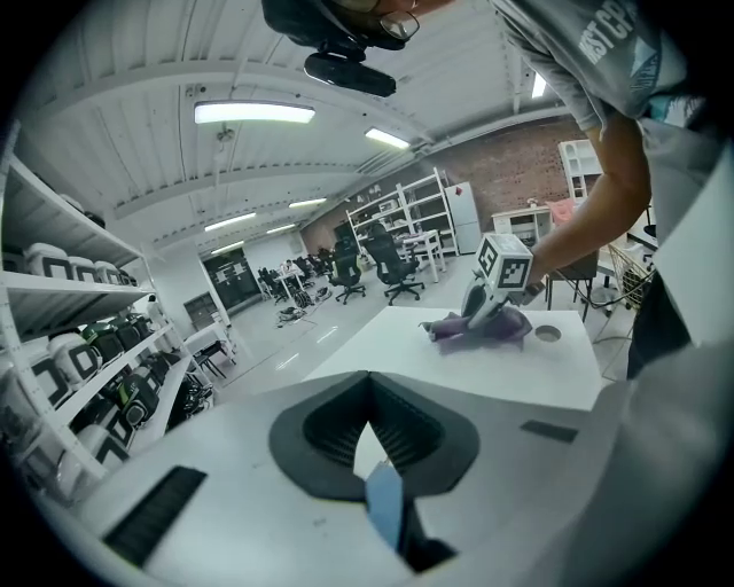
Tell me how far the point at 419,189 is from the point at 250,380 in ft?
16.502

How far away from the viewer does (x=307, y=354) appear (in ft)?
6.612

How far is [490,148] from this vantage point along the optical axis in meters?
2.679

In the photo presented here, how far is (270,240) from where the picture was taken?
5043 mm

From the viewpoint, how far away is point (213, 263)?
4.561 meters

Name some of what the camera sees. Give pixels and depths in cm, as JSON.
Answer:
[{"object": "cloth", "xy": [479, 331], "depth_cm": 33.5}]

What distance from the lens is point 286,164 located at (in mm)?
2729

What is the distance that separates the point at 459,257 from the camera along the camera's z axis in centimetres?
358.1

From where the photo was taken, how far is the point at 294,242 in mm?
5332

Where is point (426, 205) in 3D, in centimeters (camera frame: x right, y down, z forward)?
(147.5, -208.5, 393.8)

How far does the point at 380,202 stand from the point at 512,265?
4.890 metres

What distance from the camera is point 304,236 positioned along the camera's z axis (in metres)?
5.399

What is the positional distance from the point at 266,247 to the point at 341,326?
425.3 cm

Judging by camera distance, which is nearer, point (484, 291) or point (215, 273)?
point (484, 291)

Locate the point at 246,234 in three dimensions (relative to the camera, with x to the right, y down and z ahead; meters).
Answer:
(-3.845, -1.768, 4.764)

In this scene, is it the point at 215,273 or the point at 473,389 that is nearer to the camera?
the point at 473,389

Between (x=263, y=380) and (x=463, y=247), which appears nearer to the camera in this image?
(x=263, y=380)

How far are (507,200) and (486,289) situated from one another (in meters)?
4.393
